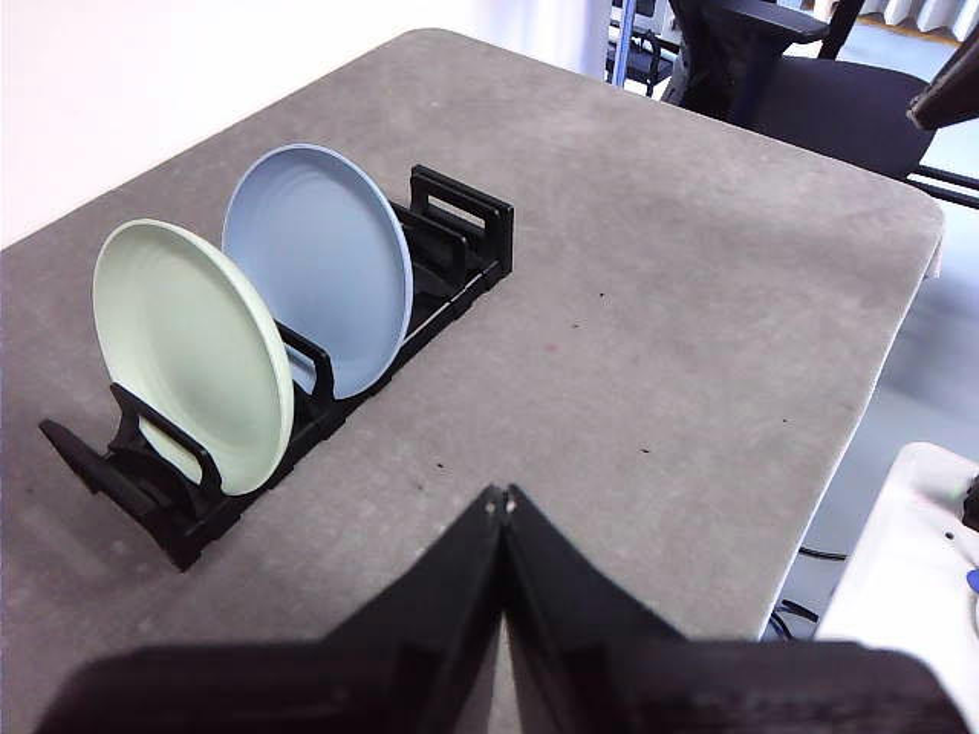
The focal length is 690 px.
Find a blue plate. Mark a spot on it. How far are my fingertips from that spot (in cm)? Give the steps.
Where the fingertips would meet: pixel (500, 508), depth ≈ 13.3 cm
Blue plate: pixel (323, 268), depth ≈ 56.6 cm
Ahead = object depth − fingertip depth = 56.6 − 13.3 = 43.3 cm
Right of the fingertips ≈ -14.5 cm
Down from the fingertips ≈ -10.8 cm
Distance = √(ahead² + right² + down²) = √(43.3² + (-14.5)² + (-10.8)²) = 46.9 cm
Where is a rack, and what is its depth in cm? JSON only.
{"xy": [170, 496], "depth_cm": 49.7}
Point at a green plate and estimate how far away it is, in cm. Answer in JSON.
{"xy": [191, 352], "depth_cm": 51.2}
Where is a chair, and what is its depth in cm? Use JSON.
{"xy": [811, 92], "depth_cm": 154.7}
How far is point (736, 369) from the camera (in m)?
0.616
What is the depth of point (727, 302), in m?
0.674
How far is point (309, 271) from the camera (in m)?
0.571
